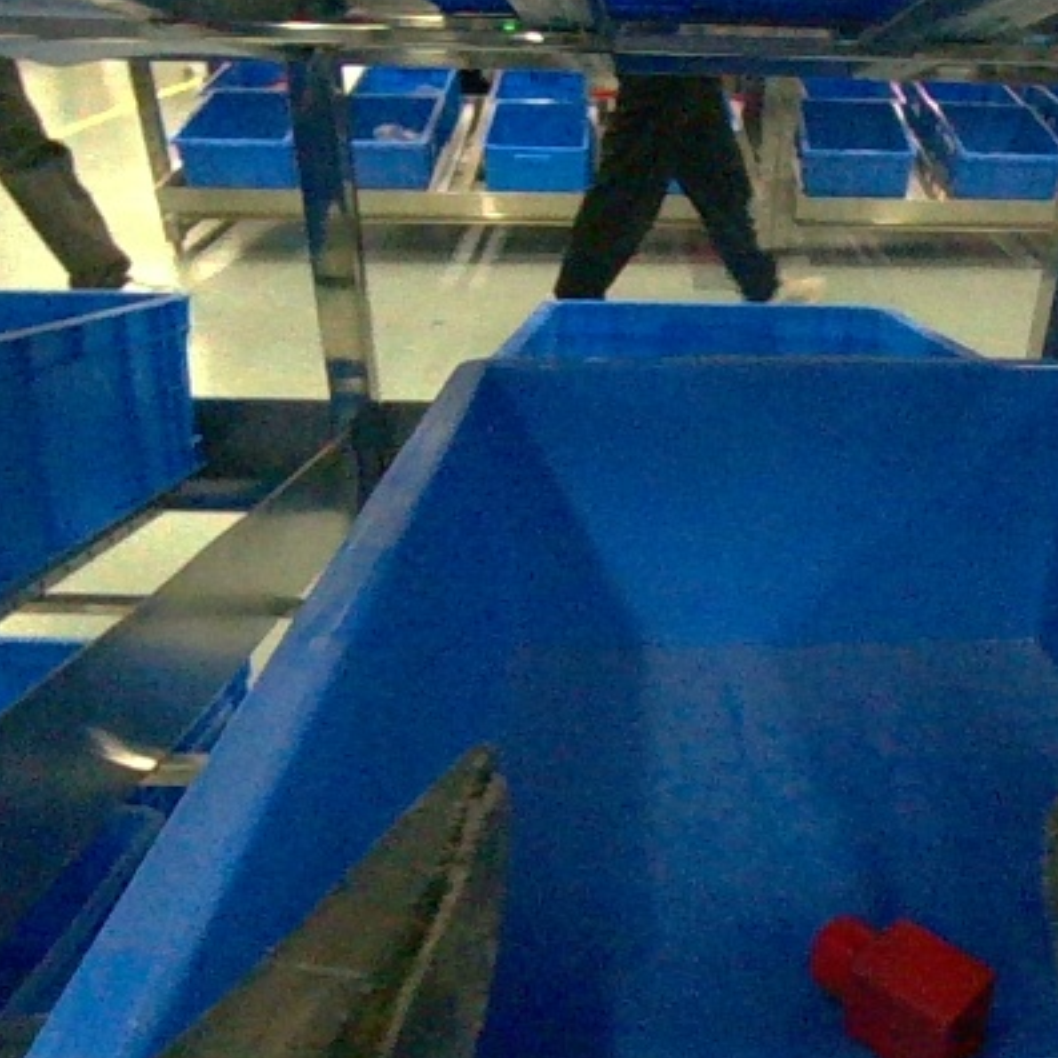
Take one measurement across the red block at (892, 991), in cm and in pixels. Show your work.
Real size: about 5.6 cm
Edge pixels: (825, 988), (990, 997)
Size in the image = sqrt((990 - 825)^2 + (997 - 988)^2) = 165 px
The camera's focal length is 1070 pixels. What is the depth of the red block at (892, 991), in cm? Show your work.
Depth = focal length * real size / size in the image = 1070 * 5.6 / 165 = 36.3 cm
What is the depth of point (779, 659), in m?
0.610
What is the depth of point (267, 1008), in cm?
6.7
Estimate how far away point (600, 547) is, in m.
0.603
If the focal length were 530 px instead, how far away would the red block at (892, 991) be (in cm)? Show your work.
Depth = focal length * real size / size in the image = 530 * 5.6 / 165 = 18.0 cm
